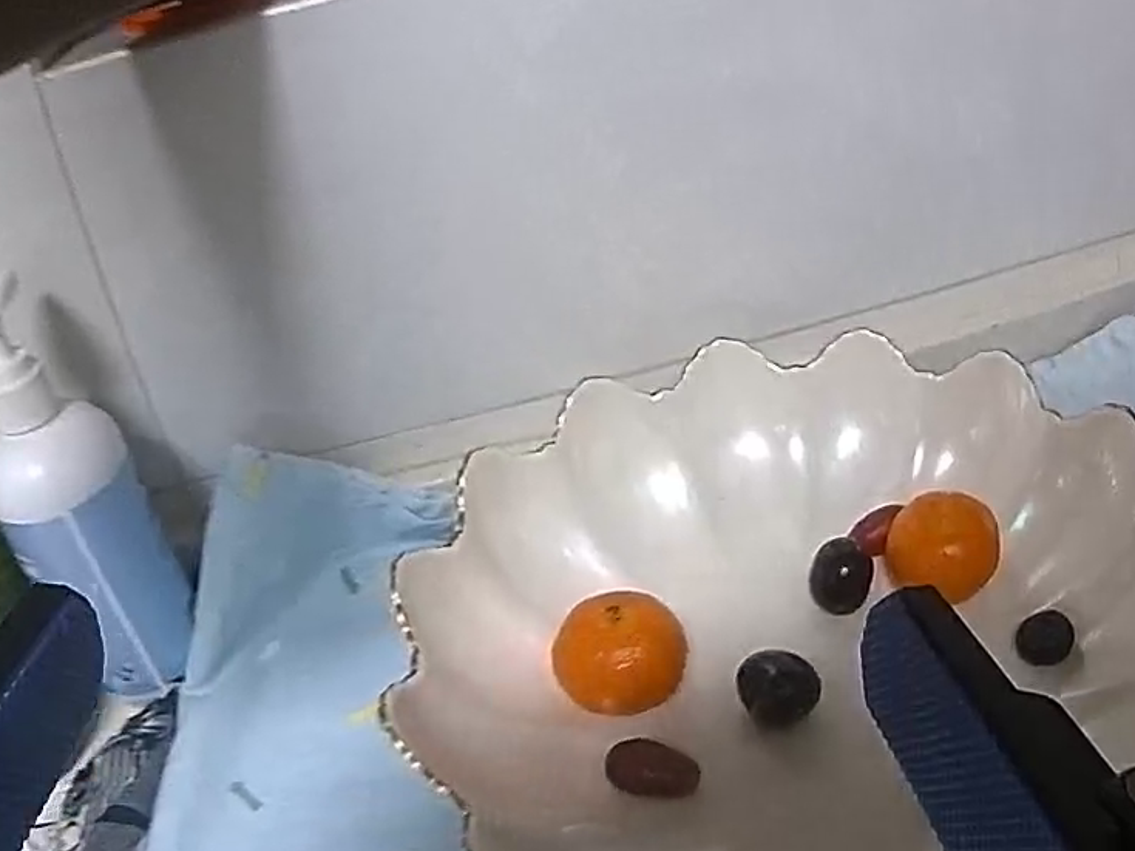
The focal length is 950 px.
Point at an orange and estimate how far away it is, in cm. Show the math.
Location: (616, 650)
Edges: (550, 653), (686, 653)
Size in pixels = 686 - 550 = 136 px
True size ≈ 4.7 cm
Depth = focal length · true size / size in pixels = 950 · 4.7 / 136 = 32.8 cm
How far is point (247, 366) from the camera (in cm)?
38.3
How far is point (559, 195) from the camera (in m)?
0.374
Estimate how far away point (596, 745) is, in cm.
30.0
